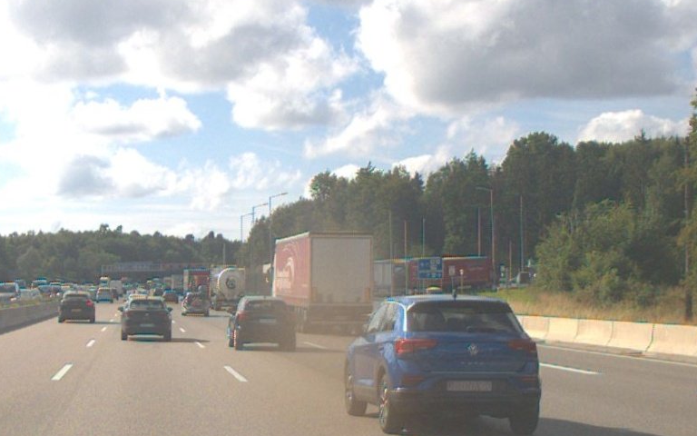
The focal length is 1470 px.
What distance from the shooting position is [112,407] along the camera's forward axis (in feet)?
65.7

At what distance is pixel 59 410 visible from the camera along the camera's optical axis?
19.2m

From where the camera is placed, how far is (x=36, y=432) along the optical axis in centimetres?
1608

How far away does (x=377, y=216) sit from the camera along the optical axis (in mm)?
57666

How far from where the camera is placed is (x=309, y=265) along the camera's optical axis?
58488 mm

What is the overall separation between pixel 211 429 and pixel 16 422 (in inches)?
97.0

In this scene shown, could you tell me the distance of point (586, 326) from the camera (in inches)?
1922

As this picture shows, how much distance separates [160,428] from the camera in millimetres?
16865

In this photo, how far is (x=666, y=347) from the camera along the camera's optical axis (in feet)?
136

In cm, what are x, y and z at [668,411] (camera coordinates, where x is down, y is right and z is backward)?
(253, 431, -2051)

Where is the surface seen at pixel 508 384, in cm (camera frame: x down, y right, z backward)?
(164, 164, -1536)

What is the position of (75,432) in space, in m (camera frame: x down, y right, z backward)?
(2.31, -3.07, -16.26)

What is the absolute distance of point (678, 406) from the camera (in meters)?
21.8
